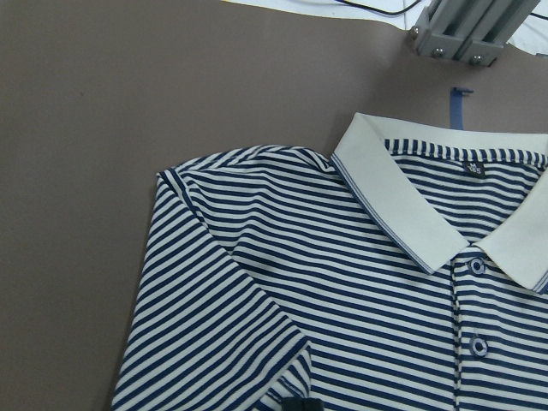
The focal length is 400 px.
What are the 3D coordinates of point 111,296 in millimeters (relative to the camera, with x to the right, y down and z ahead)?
(-93, 51, 228)

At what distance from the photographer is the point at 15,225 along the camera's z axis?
0.782 feet

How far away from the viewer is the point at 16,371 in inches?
8.13

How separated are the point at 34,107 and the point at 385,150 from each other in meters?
0.243

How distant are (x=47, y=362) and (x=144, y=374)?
52mm

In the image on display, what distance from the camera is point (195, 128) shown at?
11.04 inches

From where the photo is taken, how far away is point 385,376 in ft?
0.738

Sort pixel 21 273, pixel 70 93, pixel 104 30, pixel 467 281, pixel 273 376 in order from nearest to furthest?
pixel 273 376, pixel 21 273, pixel 467 281, pixel 70 93, pixel 104 30

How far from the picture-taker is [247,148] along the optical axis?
27.4 centimetres

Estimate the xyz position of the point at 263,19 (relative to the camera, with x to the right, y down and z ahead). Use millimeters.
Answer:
(-9, -157, 330)

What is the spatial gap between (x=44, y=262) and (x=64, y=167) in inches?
2.50

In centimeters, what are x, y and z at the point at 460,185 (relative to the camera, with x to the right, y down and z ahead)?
(13.1, -1.6, 28.1)

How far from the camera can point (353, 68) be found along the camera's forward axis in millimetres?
319

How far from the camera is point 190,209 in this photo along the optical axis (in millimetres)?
246

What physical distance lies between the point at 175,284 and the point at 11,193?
120 mm

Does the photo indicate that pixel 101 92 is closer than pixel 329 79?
Yes

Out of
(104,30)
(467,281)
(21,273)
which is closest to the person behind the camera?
(21,273)

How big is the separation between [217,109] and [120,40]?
9.6 cm

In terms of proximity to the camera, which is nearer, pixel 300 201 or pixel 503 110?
pixel 300 201

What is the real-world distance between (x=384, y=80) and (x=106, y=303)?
257mm

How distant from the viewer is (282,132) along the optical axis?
28.8 cm

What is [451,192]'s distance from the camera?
0.281 metres

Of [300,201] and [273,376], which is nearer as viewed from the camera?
[273,376]
